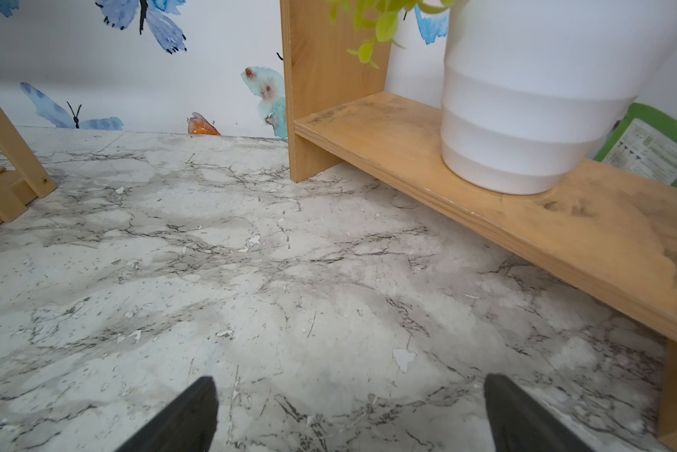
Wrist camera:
does the gripper need to shift right to line up with the white pot at (549, 95)
Yes or no? -> yes
how much up/down does the arm need to go, in the tool frame, to face the white pot at (549, 95) straight on
Answer in m. Digits only. Use signs: + is up. -> 0.083
Tool tip moves 0.063 metres along its heading. Still short of the white pot at (549, 95) afterwards? Yes or no? -> yes
